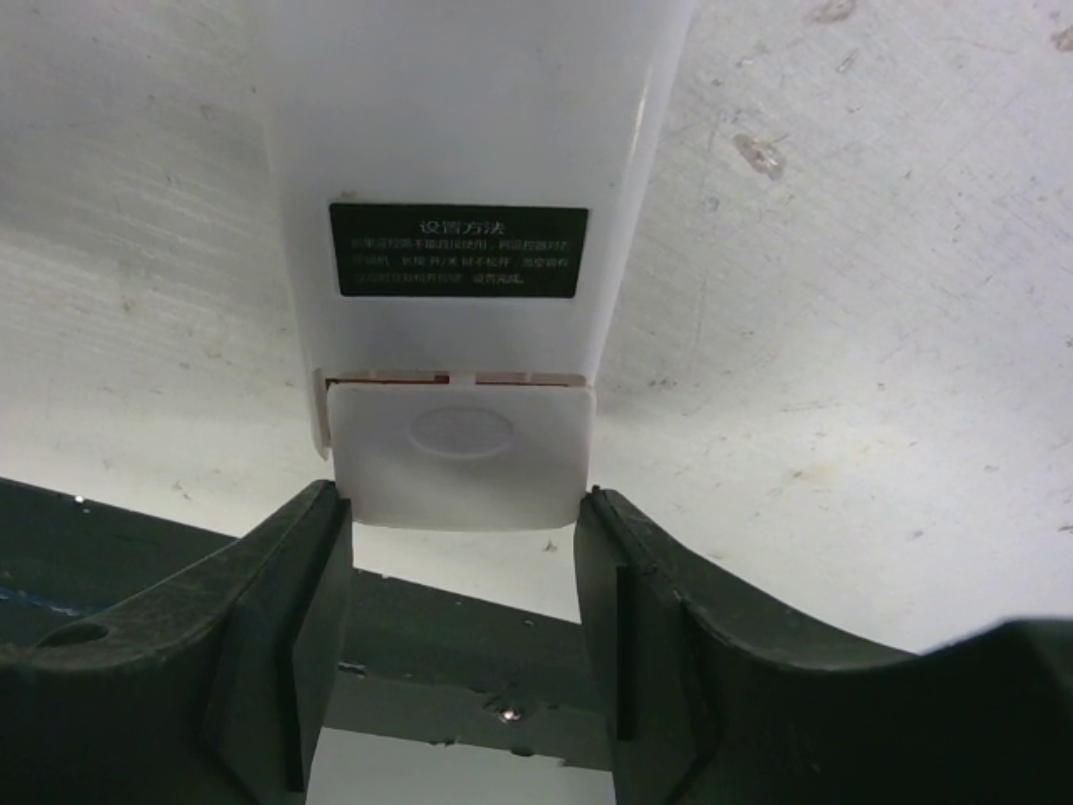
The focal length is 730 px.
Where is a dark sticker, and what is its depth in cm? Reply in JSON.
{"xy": [416, 250], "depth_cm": 11.0}
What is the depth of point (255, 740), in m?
0.079
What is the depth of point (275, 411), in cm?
16.2
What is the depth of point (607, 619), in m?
0.108
